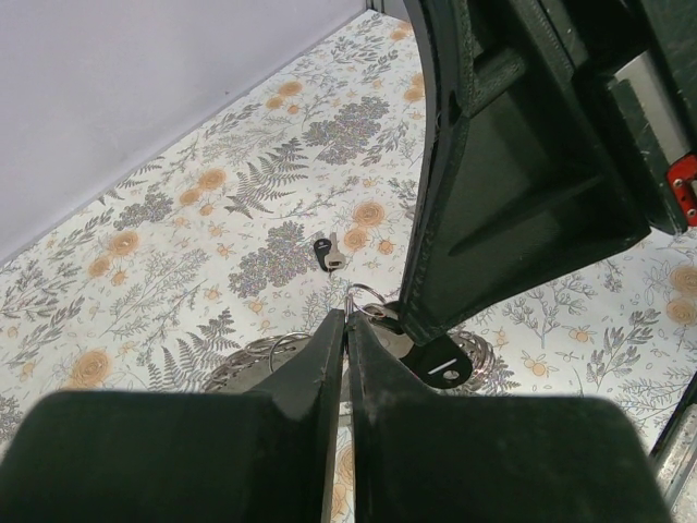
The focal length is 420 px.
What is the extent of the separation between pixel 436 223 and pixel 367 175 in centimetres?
45.6

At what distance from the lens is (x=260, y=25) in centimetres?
68.6

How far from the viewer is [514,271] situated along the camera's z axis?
0.447 ft

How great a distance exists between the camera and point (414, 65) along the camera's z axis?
688 mm

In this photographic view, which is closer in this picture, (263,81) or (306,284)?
(306,284)

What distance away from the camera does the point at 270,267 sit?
508mm

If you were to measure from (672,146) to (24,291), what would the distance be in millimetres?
660

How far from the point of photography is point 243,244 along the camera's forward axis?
53.1 centimetres

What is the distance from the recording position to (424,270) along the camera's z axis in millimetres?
134

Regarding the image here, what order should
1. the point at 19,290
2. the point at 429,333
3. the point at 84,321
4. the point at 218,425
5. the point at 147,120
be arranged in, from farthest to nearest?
1. the point at 147,120
2. the point at 19,290
3. the point at 84,321
4. the point at 429,333
5. the point at 218,425

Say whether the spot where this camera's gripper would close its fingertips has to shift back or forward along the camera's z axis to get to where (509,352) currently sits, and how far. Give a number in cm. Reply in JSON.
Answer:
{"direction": "forward", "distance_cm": 27.0}

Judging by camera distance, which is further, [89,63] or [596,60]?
[89,63]

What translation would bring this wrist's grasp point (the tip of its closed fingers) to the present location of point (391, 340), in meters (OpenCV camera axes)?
(0.018, 0.008, 0.002)

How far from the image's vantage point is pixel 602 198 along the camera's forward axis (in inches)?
4.74

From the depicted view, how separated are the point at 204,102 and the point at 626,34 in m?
0.694

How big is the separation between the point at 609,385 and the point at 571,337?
0.054 metres

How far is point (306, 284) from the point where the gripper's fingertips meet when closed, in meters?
0.343

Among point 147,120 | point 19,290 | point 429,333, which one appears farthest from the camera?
point 147,120

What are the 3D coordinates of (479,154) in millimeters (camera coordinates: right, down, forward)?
(36, -32, 120)

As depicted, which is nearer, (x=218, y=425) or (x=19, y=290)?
(x=218, y=425)

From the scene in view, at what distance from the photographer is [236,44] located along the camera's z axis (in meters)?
0.672

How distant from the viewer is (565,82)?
0.329ft

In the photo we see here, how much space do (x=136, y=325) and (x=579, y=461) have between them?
530 mm

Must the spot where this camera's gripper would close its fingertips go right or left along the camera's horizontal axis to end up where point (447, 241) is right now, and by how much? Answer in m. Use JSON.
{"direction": "right", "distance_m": 0.033}

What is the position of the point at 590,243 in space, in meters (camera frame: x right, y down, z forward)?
(0.072, -0.007, 0.127)

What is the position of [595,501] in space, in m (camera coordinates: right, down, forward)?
(0.017, 0.017, 0.030)
